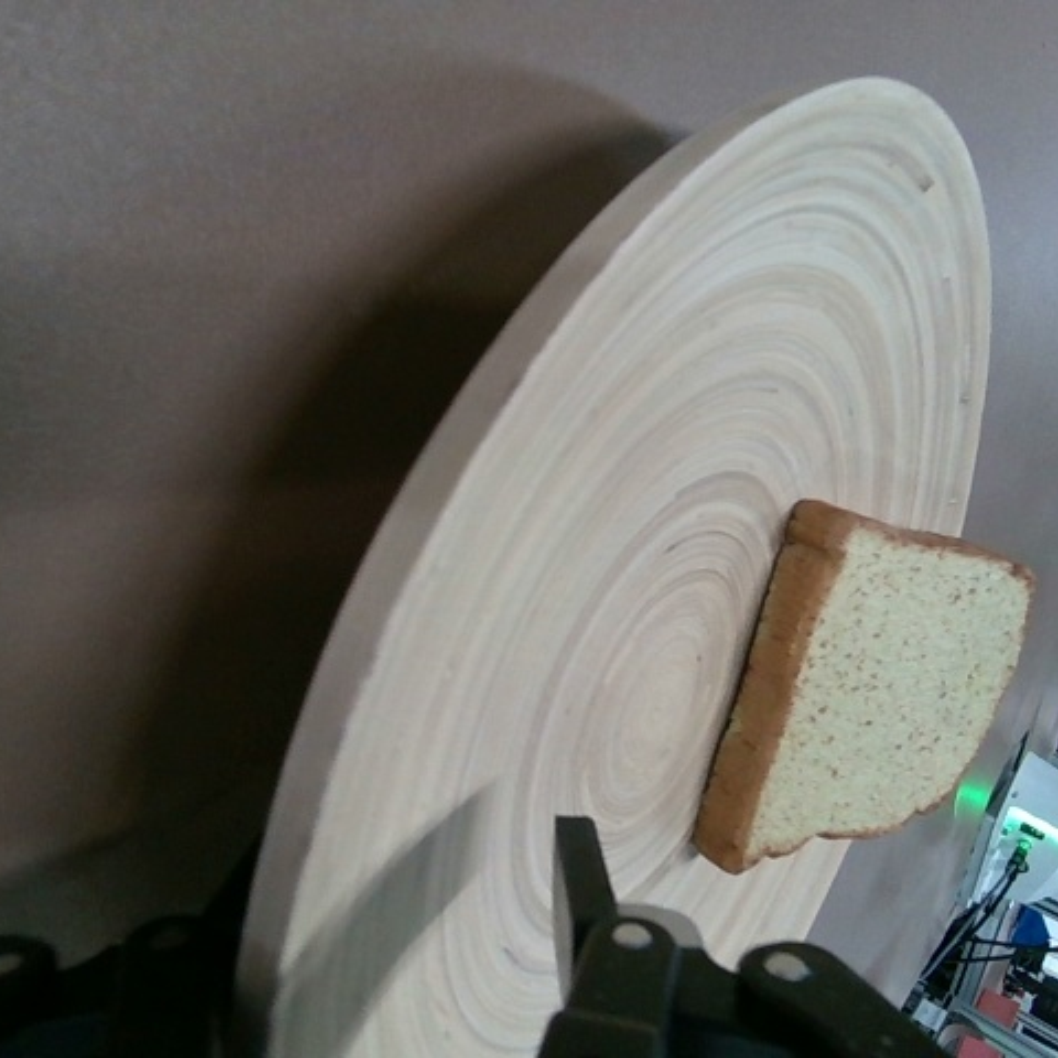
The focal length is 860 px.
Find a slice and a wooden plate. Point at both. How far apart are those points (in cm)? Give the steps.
Slice: at (887, 640), depth ~ 26.7 cm
Wooden plate: at (759, 336), depth ~ 18.8 cm
Difference across the image ~ 10.1 cm
Depth difference = 26.7 - 18.8 = 7.9 cm
Total distance = sqrt(difference across the image**2 + depth difference**2) = sqrt(10.1**2 + 7.9**2) = 12.8 cm
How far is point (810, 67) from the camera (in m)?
0.22
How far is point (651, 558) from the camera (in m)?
0.20
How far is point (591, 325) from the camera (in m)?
0.11
